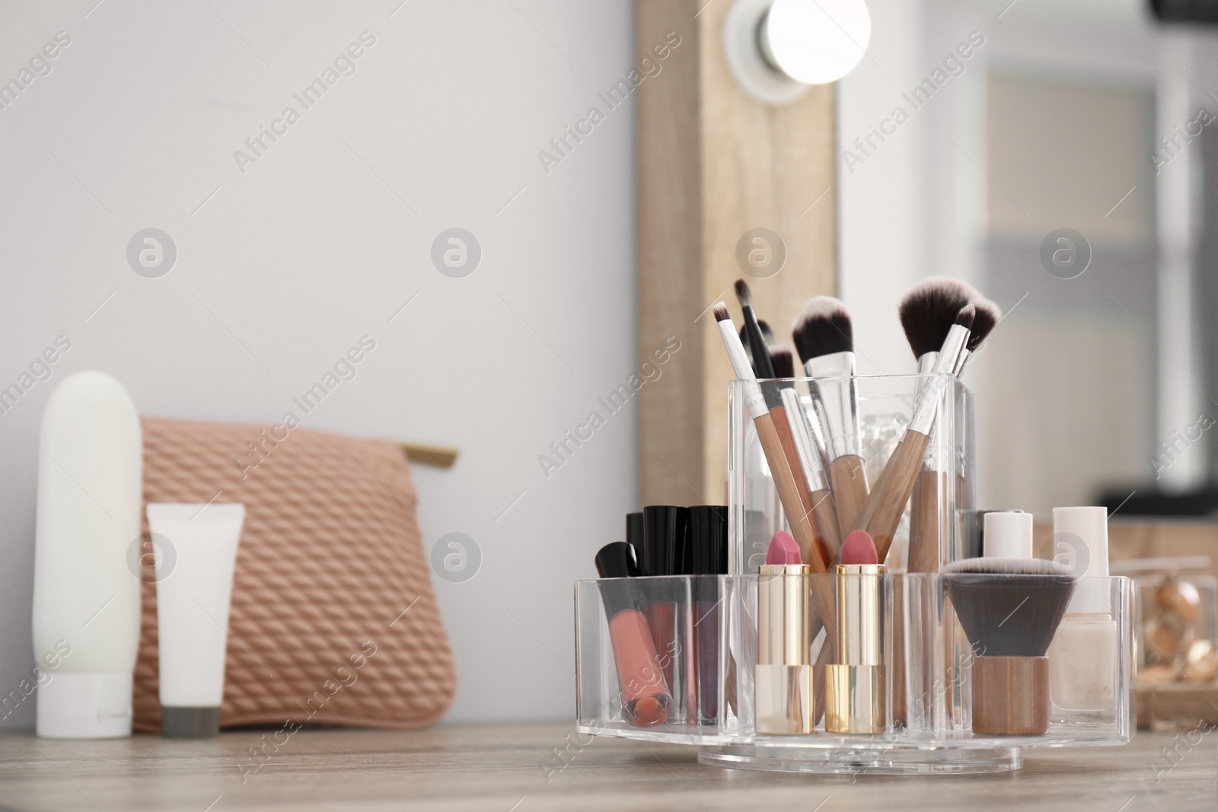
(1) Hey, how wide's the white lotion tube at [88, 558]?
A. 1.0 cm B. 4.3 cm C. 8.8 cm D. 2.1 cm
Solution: B
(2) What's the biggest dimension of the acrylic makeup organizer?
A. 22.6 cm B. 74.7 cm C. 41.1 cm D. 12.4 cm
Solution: A
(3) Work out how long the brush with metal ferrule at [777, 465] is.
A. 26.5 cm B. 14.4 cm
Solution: B
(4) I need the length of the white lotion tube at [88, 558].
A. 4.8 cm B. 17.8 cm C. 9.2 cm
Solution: B
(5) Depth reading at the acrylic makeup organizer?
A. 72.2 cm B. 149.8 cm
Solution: A
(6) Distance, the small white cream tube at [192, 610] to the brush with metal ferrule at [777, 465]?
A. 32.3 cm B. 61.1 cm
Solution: A
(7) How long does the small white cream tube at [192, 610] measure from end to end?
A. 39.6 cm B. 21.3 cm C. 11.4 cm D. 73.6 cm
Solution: C
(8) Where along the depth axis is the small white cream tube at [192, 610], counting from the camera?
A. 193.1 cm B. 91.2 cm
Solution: B
